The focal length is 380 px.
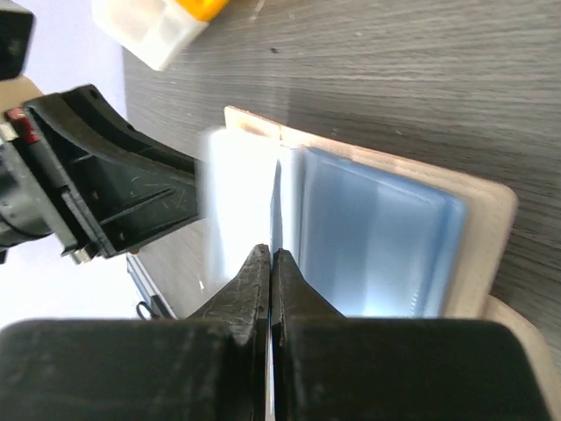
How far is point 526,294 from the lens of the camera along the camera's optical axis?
13.8 cm

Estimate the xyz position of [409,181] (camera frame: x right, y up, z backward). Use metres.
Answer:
(0.046, 0.010, -0.134)

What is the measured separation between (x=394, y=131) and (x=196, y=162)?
0.13m

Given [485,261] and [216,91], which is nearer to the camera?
[485,261]

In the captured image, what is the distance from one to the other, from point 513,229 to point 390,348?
0.13 meters

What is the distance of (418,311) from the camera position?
140 mm

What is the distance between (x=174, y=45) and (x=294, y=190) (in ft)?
0.67

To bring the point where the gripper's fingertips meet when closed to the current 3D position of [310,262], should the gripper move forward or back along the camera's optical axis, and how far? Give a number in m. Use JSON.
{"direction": "forward", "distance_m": 0.031}

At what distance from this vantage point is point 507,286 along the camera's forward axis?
0.469 feet

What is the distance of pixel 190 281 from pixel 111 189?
26.0cm

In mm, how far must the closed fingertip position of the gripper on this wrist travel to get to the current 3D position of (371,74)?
102

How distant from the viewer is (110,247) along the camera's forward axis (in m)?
0.22

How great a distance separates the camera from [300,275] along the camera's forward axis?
4.25 inches

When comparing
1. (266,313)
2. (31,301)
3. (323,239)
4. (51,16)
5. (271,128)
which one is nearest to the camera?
(266,313)

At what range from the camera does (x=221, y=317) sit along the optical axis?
0.256 feet

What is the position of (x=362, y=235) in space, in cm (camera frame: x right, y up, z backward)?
(3.3, -1.0, -15.4)

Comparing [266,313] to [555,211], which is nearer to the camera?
[266,313]

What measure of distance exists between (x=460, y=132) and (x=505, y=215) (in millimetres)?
45

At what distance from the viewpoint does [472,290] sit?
0.13 meters

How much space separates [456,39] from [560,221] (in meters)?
0.08

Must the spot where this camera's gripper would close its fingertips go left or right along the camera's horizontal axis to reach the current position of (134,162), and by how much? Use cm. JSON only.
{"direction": "left", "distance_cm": 8.1}

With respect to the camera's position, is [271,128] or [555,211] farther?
[271,128]

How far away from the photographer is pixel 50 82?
607 mm

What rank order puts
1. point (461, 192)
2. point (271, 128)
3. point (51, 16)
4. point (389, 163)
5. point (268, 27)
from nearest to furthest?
point (461, 192) < point (389, 163) < point (271, 128) < point (268, 27) < point (51, 16)

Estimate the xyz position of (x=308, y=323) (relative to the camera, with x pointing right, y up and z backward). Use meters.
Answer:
(0.003, -0.010, -0.034)

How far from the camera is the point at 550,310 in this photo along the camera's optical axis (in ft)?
0.43

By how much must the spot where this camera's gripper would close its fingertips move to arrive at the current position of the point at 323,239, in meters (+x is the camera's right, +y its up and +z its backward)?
(0.023, 0.004, -0.022)
